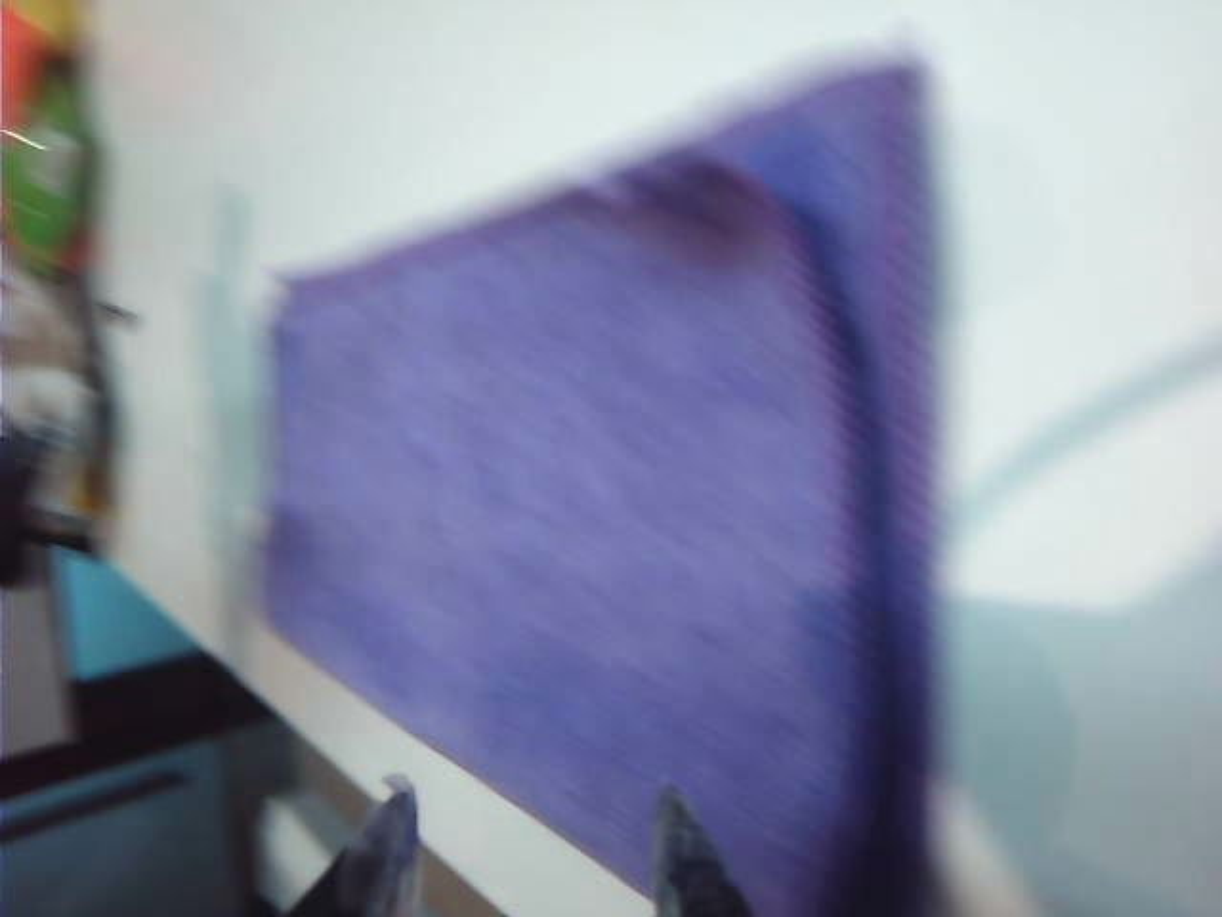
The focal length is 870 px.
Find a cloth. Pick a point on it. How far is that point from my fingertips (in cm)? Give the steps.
Where the fingertips would meet: at (540, 794), depth ≈ 9.6 cm
Cloth: at (611, 480), depth ≈ 18.5 cm
Ahead = object depth - fingertip depth = 18.5 - 9.6 = 8.9 cm
Right of the fingertips ≈ 0.7 cm
Down from the fingertips ≈ -3.2 cm
Total distance = √(ahead² + right² + down²) = √(8.9² + 0.7² + (-3.2)²) = 9.5 cm
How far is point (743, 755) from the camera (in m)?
0.160
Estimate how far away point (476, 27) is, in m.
0.209
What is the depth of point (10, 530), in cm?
30.7
